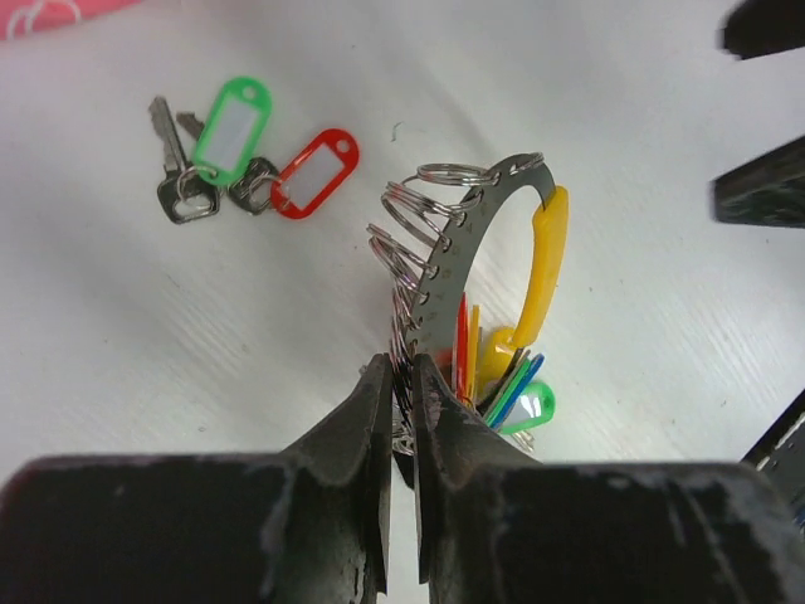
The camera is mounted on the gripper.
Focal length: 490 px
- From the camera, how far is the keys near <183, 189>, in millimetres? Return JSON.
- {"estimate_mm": 211}
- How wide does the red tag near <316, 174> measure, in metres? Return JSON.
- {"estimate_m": 0.023}
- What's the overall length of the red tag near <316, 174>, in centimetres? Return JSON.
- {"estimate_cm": 4.9}
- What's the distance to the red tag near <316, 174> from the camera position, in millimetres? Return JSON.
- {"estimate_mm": 225}
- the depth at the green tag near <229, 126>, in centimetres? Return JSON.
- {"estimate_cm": 21.1}
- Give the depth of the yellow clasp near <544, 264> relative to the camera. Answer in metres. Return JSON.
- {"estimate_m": 0.186}
